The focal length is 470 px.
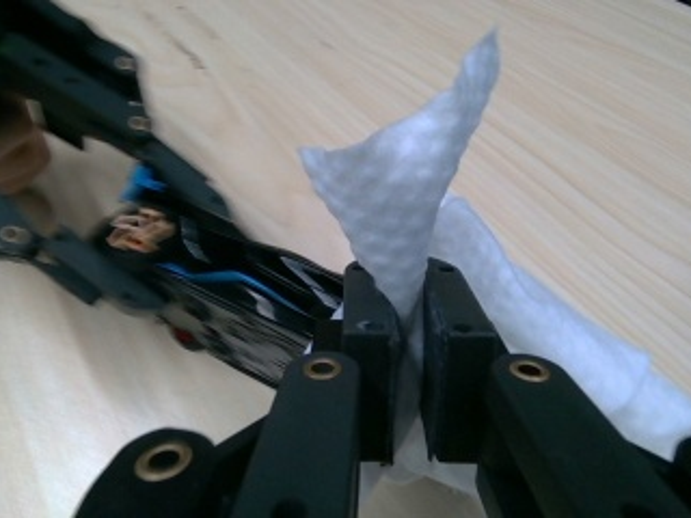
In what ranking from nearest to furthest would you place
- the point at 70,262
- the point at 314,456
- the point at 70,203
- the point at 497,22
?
the point at 314,456, the point at 70,262, the point at 70,203, the point at 497,22

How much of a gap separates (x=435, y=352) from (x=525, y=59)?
29.4 centimetres

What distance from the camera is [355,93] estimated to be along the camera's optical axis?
0.287 m

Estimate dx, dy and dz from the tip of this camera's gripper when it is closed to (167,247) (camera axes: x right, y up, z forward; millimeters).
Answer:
(-65, 10, 32)

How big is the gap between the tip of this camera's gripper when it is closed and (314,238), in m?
0.112

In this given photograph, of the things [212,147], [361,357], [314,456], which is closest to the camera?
[314,456]

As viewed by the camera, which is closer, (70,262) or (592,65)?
(70,262)

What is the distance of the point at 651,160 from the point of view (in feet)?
0.820

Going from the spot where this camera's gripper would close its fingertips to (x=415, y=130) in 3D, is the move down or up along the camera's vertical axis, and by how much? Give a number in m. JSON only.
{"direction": "up", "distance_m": 0.029}

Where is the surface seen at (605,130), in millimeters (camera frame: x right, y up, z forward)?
(149, 73, 265)

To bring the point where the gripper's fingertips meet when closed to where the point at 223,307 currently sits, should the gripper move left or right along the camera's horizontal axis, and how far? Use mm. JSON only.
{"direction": "left", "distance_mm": 45}

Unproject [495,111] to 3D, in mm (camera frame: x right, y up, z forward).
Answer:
(89, 88, 276)

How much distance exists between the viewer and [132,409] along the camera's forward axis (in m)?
0.174

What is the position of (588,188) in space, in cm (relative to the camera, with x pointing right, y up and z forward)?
(12.4, 3.6, 23.8)

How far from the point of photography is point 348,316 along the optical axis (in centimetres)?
7.9

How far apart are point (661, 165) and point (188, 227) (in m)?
0.244

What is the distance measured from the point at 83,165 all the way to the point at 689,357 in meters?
0.298

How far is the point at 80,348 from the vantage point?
0.188 meters

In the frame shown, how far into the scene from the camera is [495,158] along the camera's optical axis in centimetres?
25.2

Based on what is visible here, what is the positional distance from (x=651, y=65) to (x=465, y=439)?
1.088 ft

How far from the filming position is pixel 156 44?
0.322m

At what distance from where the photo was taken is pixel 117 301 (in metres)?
0.145

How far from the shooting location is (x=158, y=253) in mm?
143

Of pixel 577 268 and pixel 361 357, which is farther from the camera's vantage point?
pixel 577 268

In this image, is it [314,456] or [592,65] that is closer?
[314,456]

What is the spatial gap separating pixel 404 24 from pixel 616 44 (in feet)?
0.482

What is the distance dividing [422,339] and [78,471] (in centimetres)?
14.1
